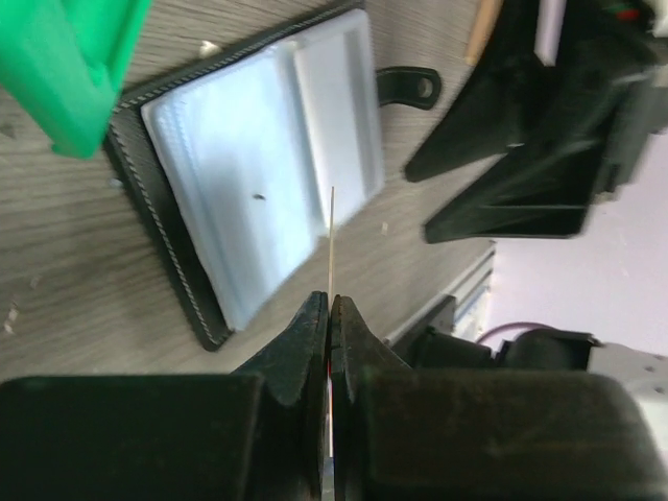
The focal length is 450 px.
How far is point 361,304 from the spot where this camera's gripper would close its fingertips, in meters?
0.16

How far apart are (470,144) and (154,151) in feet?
0.56

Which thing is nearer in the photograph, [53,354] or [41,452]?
[41,452]

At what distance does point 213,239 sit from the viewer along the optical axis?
0.551 ft

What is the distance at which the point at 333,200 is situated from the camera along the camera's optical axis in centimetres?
22.9

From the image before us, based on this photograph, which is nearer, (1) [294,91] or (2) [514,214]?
(1) [294,91]

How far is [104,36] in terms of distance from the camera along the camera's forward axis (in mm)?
90

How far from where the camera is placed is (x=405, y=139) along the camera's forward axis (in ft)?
1.04

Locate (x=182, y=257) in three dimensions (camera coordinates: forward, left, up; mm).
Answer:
(160, 54, -2)

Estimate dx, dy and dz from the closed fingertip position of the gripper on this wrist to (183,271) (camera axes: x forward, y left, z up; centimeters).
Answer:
(1.2, 5.2, 1.1)

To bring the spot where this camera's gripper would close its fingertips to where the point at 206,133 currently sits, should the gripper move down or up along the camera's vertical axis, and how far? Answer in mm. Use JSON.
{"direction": "up", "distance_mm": 59}

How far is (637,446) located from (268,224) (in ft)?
0.55

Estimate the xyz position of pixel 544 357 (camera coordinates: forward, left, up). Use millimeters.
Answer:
(349, -164, -83)

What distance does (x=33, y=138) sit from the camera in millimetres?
116

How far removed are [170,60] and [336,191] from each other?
105 mm

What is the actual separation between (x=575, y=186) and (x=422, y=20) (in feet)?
0.54

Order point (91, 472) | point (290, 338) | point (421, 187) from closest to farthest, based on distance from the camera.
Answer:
1. point (91, 472)
2. point (290, 338)
3. point (421, 187)

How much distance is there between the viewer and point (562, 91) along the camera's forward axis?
0.18 metres

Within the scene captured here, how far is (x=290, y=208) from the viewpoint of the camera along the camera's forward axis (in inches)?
7.85

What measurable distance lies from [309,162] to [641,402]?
0.896 ft

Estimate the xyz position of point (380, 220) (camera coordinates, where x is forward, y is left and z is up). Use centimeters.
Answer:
(30.8, -3.2, 2.0)

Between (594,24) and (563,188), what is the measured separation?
71mm

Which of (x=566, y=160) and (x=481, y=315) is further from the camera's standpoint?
(x=481, y=315)

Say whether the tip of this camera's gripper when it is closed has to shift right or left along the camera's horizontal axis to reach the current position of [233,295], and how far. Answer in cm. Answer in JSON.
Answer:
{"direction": "left", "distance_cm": 3.9}

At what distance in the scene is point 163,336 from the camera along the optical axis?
0.543 feet

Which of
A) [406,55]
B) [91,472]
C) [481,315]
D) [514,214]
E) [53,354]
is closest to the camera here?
[91,472]

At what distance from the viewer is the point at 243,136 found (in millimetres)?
167
